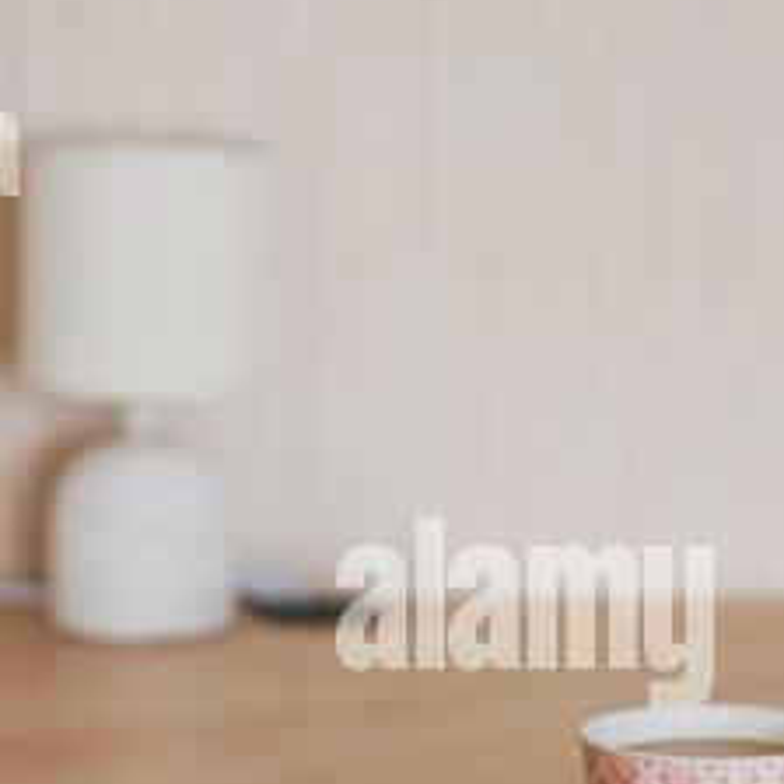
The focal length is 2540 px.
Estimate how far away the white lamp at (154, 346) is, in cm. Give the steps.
Edge pixels: (141, 138), (141, 643)
Real size ≈ 35.6 cm
Apparent size = 643 − 138 = 505 px
Depth = focal length × real size ÷ apparent size = 2540 × 35.6 ÷ 505 = 179.1 cm
